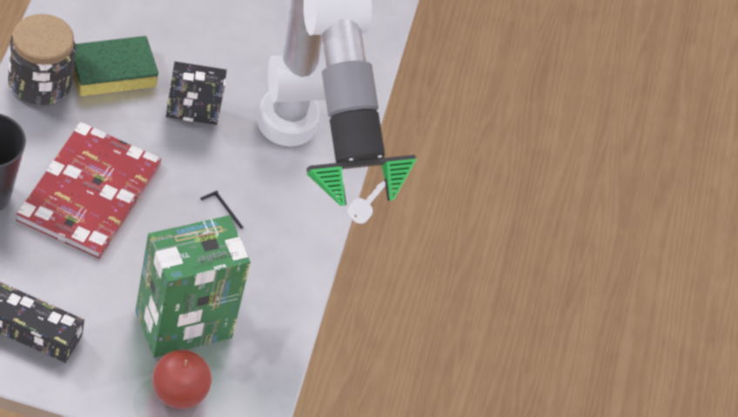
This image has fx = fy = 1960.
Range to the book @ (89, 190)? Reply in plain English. 2.47 m from the camera.
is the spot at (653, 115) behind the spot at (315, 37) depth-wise Yep
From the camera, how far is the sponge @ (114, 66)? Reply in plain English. 2.58 m from the camera.
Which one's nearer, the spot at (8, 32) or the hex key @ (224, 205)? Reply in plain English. The hex key @ (224, 205) is closer.
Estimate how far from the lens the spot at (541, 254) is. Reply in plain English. Depth: 3.62 m.
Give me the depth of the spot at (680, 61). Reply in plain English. Looks like 3.98 m.
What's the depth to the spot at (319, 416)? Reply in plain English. The depth is 3.33 m.
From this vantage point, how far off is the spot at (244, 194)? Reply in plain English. The spot at (244, 194) sits about 2.53 m away.
